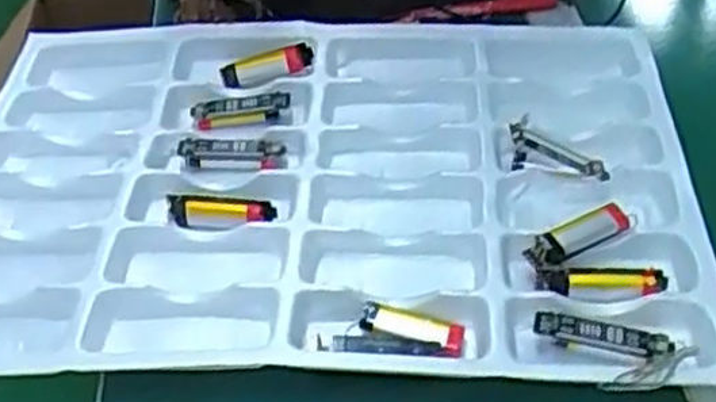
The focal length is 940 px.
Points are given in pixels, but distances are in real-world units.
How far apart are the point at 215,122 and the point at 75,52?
0.149m

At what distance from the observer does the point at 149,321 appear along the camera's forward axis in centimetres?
52.7

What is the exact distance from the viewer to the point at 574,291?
0.511m

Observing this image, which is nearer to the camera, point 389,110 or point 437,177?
point 437,177

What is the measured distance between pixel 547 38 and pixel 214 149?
255 mm

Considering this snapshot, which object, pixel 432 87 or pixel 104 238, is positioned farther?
pixel 432 87

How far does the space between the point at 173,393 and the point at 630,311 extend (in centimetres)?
24.4

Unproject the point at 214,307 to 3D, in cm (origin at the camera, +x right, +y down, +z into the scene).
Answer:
(-8.1, 6.0, 52.3)

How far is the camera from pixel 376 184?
597 millimetres

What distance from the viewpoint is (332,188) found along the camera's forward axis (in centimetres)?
58.8

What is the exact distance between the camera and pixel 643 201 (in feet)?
1.899

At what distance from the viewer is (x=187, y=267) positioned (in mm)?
569

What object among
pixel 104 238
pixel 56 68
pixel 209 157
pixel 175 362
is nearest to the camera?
pixel 175 362

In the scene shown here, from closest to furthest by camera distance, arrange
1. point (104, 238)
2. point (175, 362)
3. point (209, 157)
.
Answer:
1. point (175, 362)
2. point (104, 238)
3. point (209, 157)

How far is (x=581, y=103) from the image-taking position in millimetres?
657

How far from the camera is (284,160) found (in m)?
0.613

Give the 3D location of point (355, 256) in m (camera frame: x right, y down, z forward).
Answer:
(-0.002, 0.033, 0.552)

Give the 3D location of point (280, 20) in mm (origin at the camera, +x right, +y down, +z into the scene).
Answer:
(-58, -134, 701)

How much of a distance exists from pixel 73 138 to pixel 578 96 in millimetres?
356

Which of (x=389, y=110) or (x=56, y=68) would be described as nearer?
(x=389, y=110)

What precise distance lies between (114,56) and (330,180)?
0.768 ft

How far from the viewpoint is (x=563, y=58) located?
0.674 metres

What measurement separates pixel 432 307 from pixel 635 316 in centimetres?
10.7
